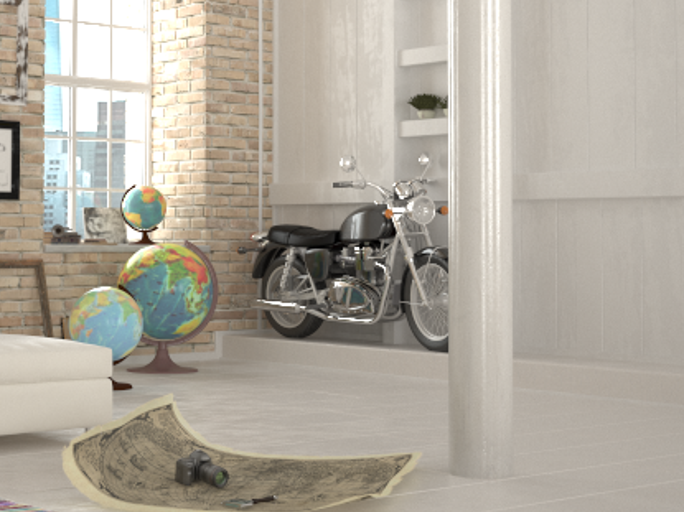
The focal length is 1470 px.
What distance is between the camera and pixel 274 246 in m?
10.7

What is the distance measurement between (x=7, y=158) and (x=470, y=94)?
478cm

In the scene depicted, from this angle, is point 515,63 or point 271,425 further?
point 515,63

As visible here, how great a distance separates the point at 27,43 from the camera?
31.8ft

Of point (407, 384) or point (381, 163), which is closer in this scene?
point (407, 384)

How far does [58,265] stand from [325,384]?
2.10 m

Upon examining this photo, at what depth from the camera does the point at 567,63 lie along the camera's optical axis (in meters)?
9.47

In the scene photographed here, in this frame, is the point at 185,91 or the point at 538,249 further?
the point at 185,91

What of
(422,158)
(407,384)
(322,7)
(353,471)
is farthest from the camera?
(322,7)

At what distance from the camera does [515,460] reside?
618 cm

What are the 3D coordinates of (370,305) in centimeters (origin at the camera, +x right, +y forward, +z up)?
(18, 1001, -33)

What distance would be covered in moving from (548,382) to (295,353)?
2.13 meters

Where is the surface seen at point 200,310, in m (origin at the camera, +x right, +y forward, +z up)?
(-0.94, 9.75, -0.36)

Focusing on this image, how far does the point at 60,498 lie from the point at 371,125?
604 cm

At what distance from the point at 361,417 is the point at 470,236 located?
2.08 m

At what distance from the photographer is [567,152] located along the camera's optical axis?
9478 millimetres

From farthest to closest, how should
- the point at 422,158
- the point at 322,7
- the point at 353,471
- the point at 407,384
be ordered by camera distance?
1. the point at 322,7
2. the point at 422,158
3. the point at 407,384
4. the point at 353,471

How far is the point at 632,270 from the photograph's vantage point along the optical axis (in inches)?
361

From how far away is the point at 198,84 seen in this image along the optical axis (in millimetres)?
10905

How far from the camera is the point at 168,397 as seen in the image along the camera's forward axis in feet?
19.8

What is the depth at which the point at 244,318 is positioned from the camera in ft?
36.6

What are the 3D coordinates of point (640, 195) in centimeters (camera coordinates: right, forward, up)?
(174, 904, 37)

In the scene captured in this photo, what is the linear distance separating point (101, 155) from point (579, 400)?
4.28 meters
